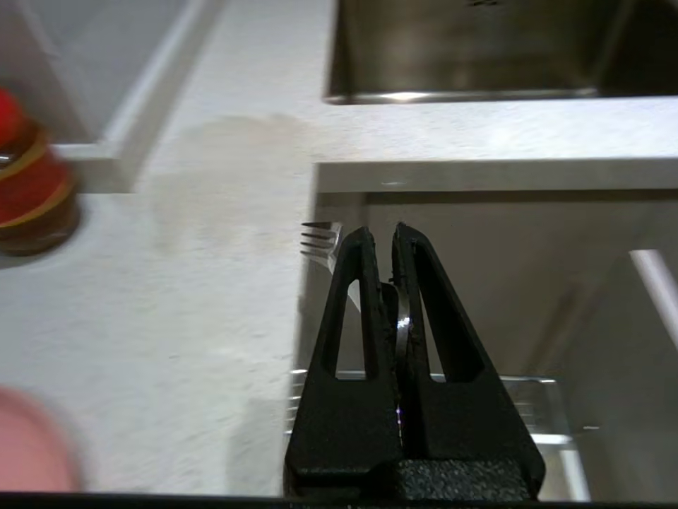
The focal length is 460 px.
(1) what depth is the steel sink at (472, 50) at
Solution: 0.845 meters.
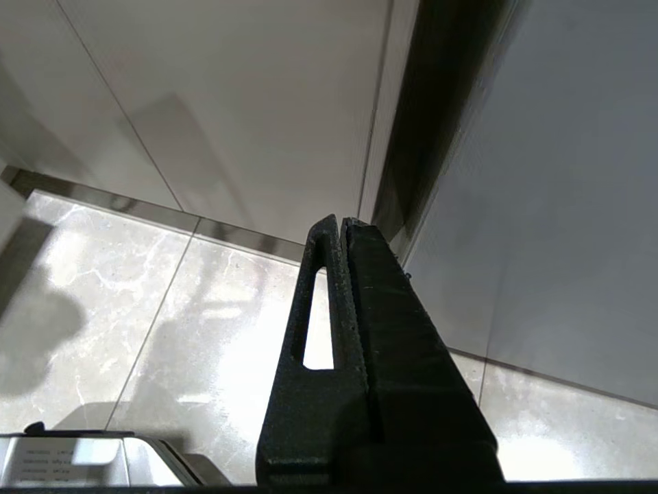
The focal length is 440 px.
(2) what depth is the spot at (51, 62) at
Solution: 0.507 meters.
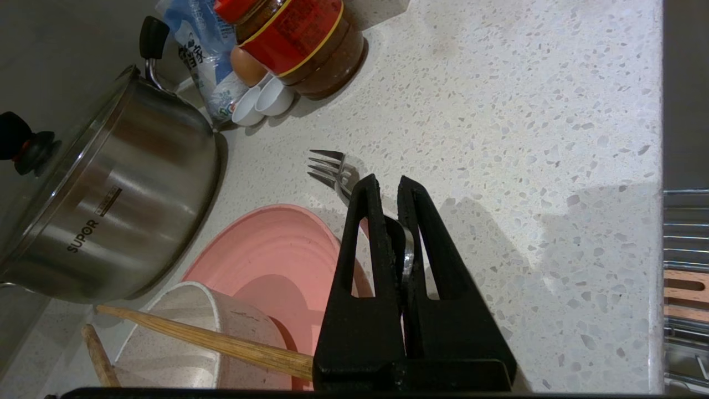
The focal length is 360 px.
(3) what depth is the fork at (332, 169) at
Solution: 0.279 meters.
